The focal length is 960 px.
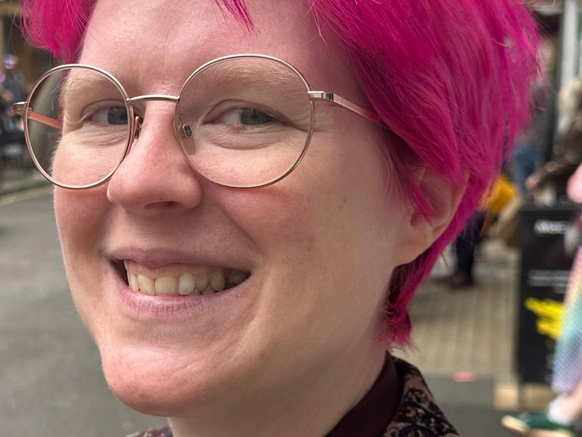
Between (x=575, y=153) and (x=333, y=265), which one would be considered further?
(x=575, y=153)

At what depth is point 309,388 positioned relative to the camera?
1.14 m

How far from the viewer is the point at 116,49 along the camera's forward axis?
1.11m

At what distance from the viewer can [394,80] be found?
1.11 m

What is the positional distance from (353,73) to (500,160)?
37 centimetres

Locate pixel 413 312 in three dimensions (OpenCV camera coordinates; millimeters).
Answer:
(850, 664, 7026)

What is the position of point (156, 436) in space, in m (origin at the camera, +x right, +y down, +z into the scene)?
(-0.20, 0.32, 1.43)

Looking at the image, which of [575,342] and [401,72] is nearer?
[401,72]

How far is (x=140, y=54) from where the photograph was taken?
3.59ft

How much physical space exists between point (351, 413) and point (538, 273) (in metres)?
4.03

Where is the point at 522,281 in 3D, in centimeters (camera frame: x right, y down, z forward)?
(115, 31, 505)

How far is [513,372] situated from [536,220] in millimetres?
1042

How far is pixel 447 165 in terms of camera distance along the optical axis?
1200 millimetres

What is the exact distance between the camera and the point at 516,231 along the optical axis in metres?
6.31

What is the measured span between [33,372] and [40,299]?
2.00m

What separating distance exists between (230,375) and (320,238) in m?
0.18

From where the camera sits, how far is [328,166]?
3.53 feet

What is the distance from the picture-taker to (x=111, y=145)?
1144mm

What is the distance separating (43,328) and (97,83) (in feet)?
18.8

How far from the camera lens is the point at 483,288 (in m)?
8.19

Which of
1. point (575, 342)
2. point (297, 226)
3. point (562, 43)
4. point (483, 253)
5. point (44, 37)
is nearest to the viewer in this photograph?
point (297, 226)

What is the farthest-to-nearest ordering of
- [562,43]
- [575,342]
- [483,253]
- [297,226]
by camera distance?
[562,43] > [483,253] > [575,342] > [297,226]

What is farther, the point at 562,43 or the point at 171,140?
the point at 562,43
